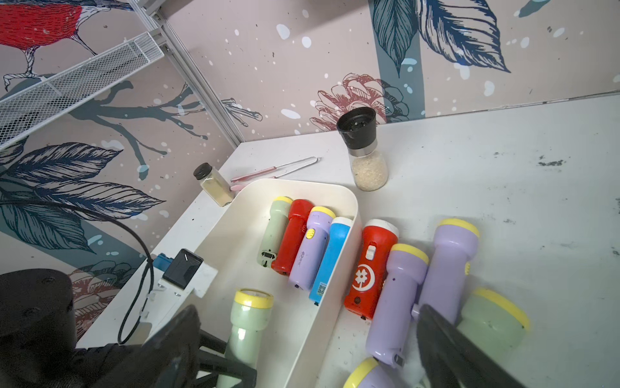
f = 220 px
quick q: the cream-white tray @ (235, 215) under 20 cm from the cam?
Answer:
no
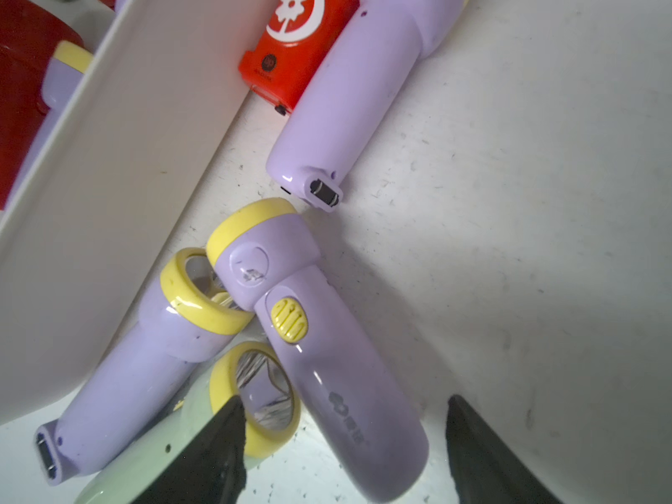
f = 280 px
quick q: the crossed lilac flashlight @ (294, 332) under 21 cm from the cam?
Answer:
yes
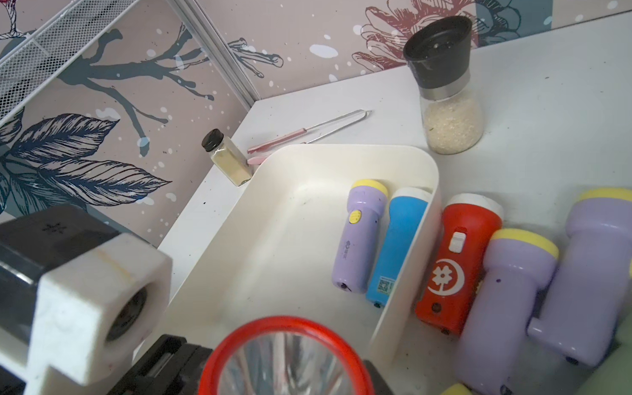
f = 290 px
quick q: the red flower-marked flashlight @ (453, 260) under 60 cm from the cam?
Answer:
yes
